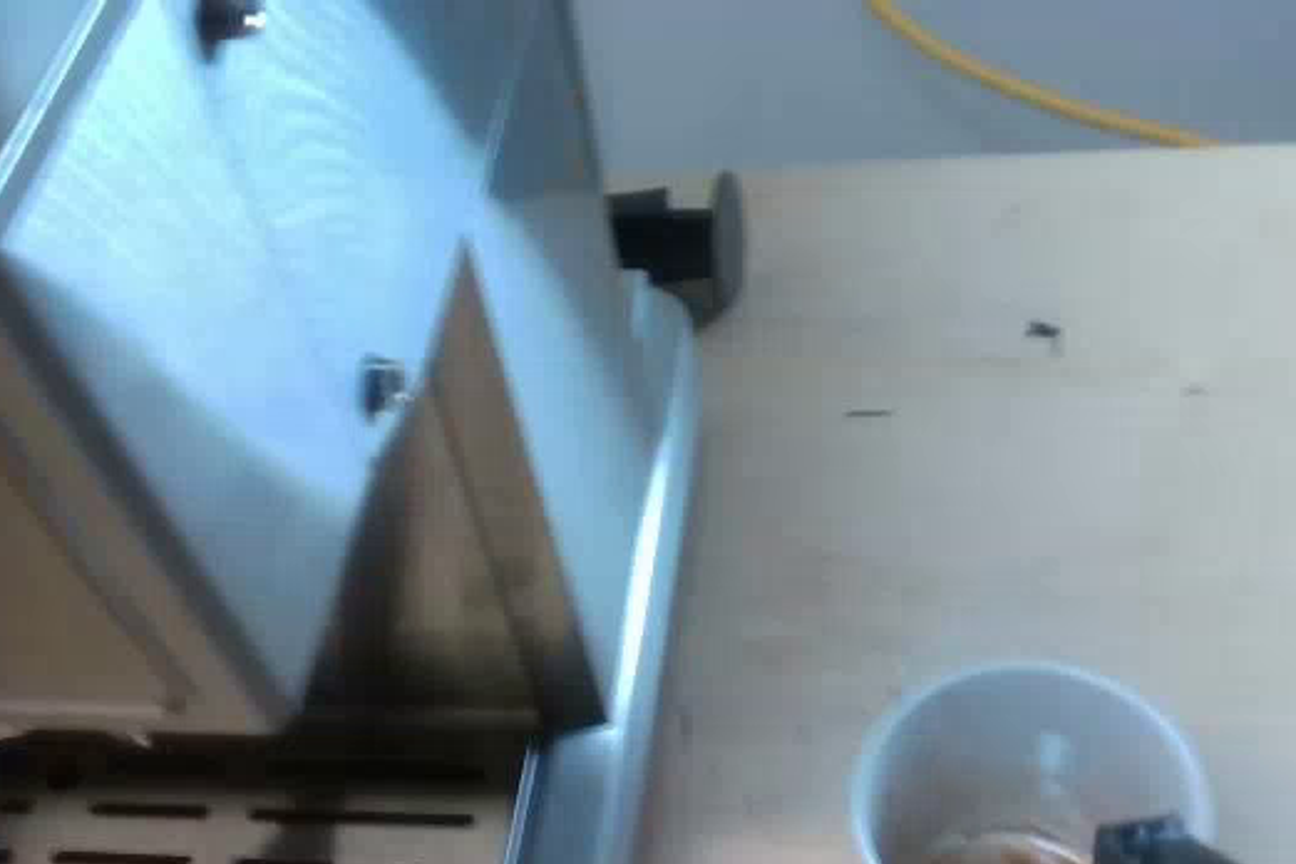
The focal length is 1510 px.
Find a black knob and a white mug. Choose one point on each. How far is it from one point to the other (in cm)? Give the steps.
Black knob: at (679, 234), depth ≈ 58.3 cm
White mug: at (996, 746), depth ≈ 40.1 cm
Gap across the image ≈ 19.9 cm
Depth gap = 58.3 - 40.1 = 18.2 cm
Distance = sqrt(gap across the image^2 + depth gap^2) = sqrt(19.9^2 + 18.2^2) = 27.0 cm
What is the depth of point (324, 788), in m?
0.43
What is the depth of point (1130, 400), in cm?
54.3
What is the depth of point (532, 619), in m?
0.40
